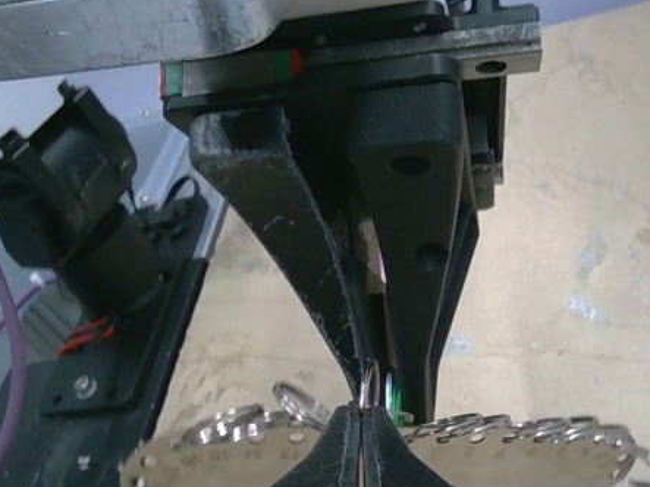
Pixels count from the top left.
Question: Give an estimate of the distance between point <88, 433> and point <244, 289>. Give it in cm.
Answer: about 13.2 centimetres

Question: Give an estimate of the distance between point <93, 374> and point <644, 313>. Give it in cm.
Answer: about 33.3 centimetres

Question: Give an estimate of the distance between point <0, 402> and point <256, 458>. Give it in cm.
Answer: about 34.2 centimetres

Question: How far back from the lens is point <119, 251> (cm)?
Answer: about 42.4 centimetres

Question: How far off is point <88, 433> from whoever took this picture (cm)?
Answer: about 38.9 centimetres

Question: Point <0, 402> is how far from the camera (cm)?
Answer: about 43.4 centimetres

